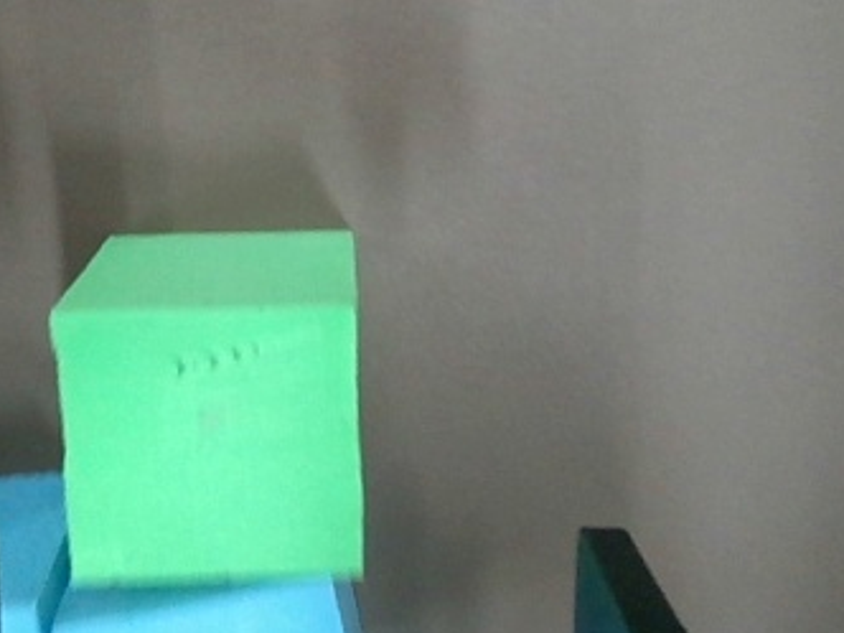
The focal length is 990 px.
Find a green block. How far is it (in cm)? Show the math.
Pixel: (207, 347)
Endpoints: (64, 413), (357, 403)
Span in pixels = √((357 − 64)² + (413 − 403)²) = 293 px
Actual span ≈ 5.3 cm
Distance = focal length × actual span / span in pixels = 990 × 5.3 / 293 = 17.9 cm
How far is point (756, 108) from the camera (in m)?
0.246
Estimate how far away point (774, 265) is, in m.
0.255
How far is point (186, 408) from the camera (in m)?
0.179
